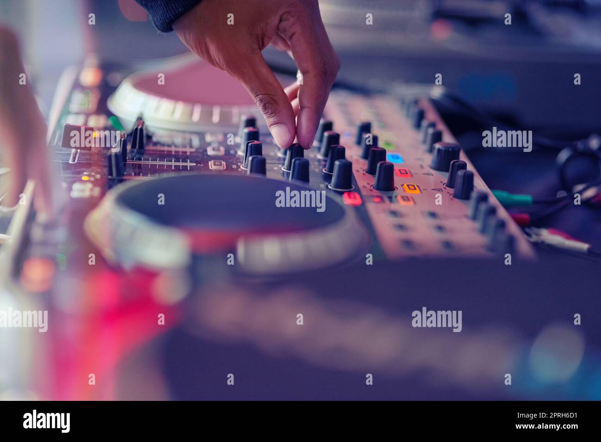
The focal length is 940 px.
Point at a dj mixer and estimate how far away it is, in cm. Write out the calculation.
Location: (240, 176)
Edges: (53, 148), (518, 227)
Apparent size = sqrt((518 - 53)**2 + (227 - 148)**2) = 472 px
Physical size ~ 32.0 cm
Depth = focal length * physical size / apparent size = 940 * 32.0 / 472 = 63.7 cm
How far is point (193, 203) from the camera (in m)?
0.583
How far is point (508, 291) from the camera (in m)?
0.546
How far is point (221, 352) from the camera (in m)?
0.511
